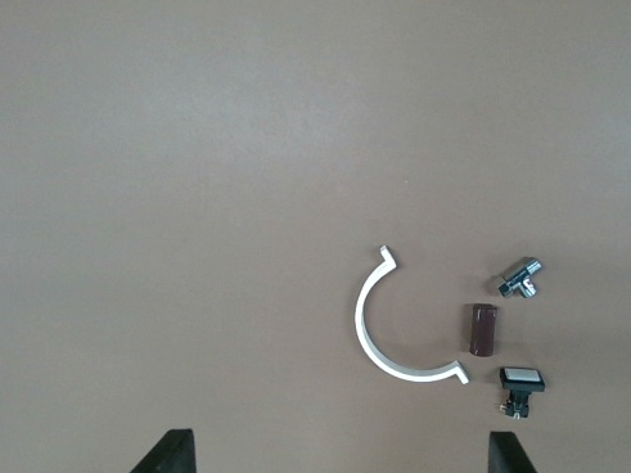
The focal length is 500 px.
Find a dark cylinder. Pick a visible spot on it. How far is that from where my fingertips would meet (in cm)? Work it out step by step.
Where the fingertips would meet: at (341, 459), depth ~ 16.4 cm
Dark cylinder: at (485, 314), depth ~ 60.5 cm
Ahead = object depth - fingertip depth = 60.5 - 16.4 = 44.1 cm
Right of the fingertips ~ 14.6 cm
Down from the fingertips ~ -1.0 cm
Total distance = sqrt(ahead**2 + right**2 + down**2) = sqrt(44.1**2 + 14.6**2 + (-1.0)**2) = 46.5 cm
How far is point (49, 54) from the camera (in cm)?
61.1
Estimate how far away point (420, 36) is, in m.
0.575
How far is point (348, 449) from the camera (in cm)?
67.8
